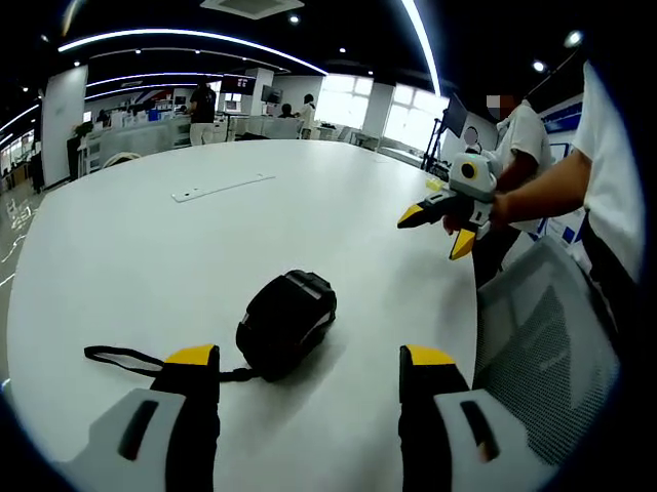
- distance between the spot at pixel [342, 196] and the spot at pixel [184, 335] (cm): 49.5
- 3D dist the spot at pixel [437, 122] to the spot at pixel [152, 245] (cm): 335.9
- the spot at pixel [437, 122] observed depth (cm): 234.4
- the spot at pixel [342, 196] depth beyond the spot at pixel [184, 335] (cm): 39.6
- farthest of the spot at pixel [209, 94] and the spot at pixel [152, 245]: spot at pixel [209, 94]
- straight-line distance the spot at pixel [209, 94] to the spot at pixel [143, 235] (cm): 290.3
